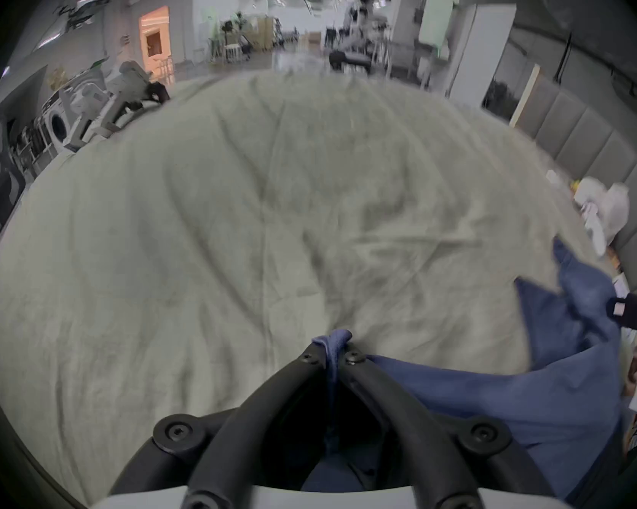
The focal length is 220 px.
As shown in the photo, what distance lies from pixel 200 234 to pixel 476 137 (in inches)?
22.49

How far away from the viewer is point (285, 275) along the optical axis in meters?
0.143

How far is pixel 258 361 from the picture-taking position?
110mm

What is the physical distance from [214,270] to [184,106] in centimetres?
44.2

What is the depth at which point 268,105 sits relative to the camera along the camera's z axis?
31.6cm

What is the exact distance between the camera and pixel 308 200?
7.24 inches

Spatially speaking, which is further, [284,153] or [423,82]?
[423,82]

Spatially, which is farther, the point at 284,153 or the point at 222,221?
the point at 284,153

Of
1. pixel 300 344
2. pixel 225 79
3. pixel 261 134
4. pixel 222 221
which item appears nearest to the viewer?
pixel 300 344

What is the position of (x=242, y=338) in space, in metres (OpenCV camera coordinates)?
(-0.045, 0.049, 0.116)

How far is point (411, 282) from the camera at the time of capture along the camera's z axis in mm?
149

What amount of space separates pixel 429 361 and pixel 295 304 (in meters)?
0.096

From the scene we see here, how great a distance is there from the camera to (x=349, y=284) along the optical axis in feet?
0.473

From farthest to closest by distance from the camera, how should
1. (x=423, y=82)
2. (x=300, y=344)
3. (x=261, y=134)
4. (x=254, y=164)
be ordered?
(x=423, y=82), (x=261, y=134), (x=254, y=164), (x=300, y=344)

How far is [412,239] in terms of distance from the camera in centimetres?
17.2

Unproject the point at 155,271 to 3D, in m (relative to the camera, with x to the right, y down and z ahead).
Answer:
(-0.125, 0.013, 0.136)

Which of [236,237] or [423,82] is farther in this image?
[423,82]

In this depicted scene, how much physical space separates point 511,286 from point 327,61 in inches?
183.10

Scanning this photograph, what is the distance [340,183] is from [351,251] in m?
0.080

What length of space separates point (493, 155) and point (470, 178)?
20.9 centimetres

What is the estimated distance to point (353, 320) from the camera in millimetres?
131

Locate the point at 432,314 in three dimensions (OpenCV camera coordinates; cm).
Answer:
(8.1, 4.3, 13.6)

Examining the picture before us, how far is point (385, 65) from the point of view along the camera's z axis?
298.2 cm
